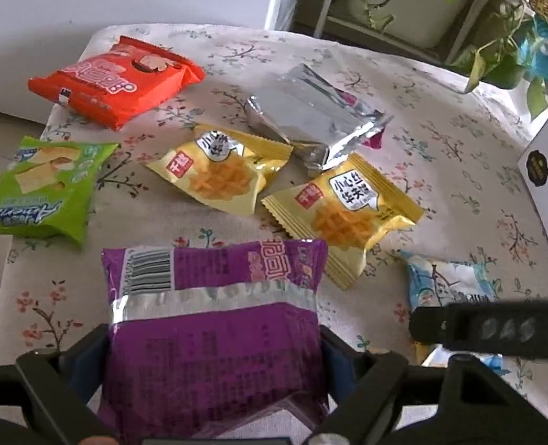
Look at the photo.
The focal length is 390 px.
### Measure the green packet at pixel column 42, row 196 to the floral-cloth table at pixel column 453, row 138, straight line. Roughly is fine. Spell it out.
thirty-six centimetres

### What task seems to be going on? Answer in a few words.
Picking up wrapped snack packets

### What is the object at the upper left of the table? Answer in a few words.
A red snack packet

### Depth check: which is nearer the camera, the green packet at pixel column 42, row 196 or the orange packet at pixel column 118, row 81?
the green packet

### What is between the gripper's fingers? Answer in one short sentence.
A purple packet with a silver band is between the gripper's fingers.

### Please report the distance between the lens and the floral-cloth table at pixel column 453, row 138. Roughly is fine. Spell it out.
thirty-six centimetres

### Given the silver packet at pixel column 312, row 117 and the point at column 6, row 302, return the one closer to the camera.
the point at column 6, row 302

